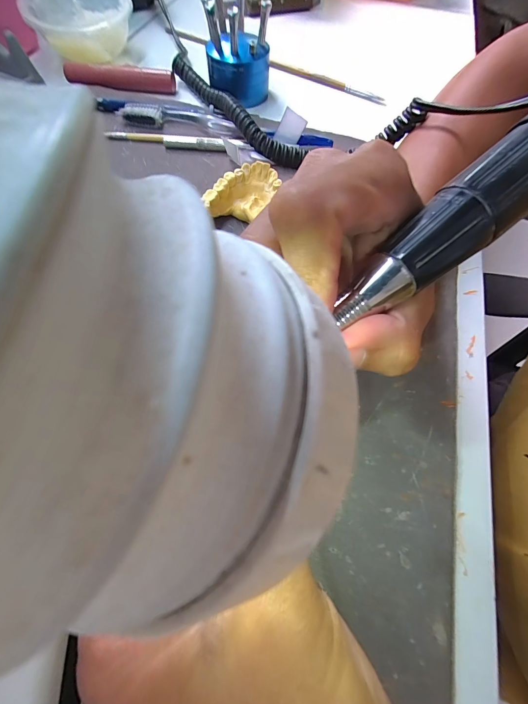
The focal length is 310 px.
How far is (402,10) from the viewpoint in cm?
41.0

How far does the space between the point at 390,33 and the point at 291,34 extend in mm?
148

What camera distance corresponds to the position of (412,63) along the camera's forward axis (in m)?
0.48

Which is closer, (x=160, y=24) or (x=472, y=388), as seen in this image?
(x=472, y=388)

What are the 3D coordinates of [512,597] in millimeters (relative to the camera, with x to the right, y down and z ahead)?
(148, 145, 189)

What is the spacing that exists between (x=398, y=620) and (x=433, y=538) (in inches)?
1.42

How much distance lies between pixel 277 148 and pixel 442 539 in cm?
28.3

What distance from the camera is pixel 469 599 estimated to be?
0.14m

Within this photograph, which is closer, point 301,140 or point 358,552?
point 358,552

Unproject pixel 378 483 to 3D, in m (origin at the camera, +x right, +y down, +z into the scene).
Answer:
(0.056, 0.064, 0.156)

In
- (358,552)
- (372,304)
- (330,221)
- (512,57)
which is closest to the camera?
(330,221)

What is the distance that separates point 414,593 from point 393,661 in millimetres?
25

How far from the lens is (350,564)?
0.463ft

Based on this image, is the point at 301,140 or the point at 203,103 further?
the point at 203,103

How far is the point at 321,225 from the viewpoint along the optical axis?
0.278 ft

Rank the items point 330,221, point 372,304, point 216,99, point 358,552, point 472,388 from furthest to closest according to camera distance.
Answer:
point 216,99 → point 472,388 → point 358,552 → point 372,304 → point 330,221

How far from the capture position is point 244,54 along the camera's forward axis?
0.27 meters

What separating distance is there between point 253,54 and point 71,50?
0.19 metres

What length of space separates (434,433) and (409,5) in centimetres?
58.7

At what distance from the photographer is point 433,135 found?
0.20 metres

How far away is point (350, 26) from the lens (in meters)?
0.40

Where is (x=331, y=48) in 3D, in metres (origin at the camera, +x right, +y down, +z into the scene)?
(0.099, -0.443, 0.436)

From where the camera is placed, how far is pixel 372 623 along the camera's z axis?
5.25 inches
